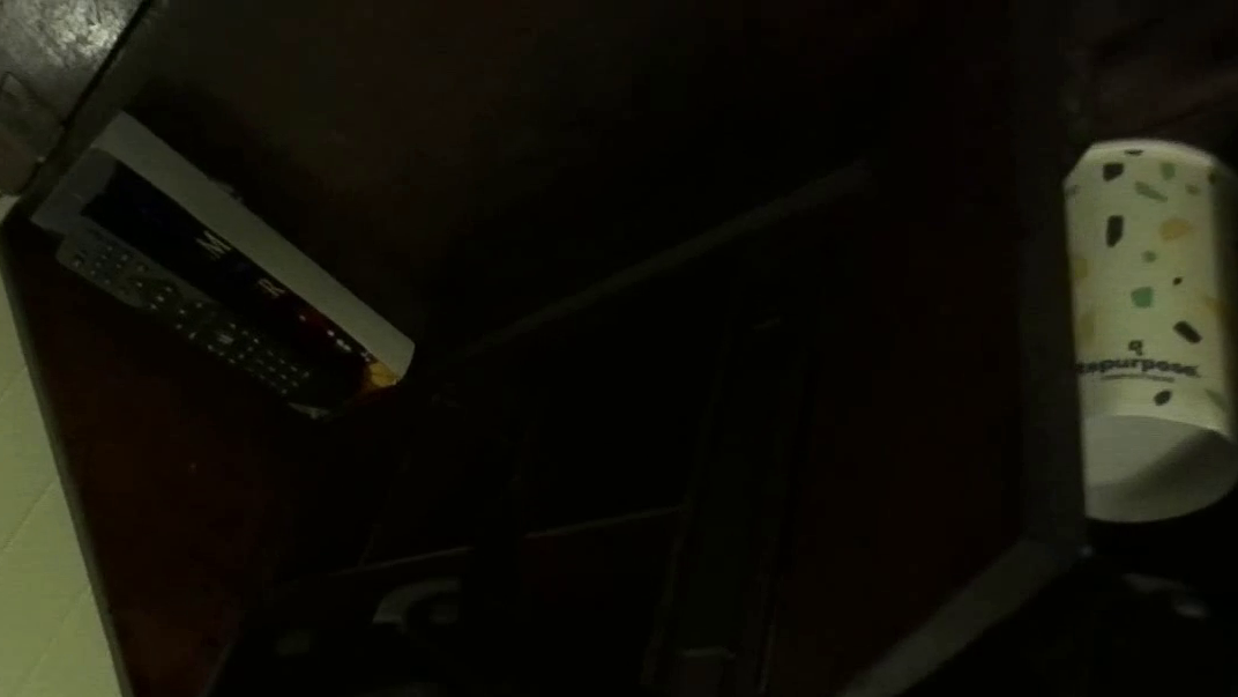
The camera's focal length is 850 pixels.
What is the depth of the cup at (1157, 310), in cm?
29.8
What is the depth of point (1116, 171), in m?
0.30
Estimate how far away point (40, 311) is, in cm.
51.0
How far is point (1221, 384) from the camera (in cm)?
25.2
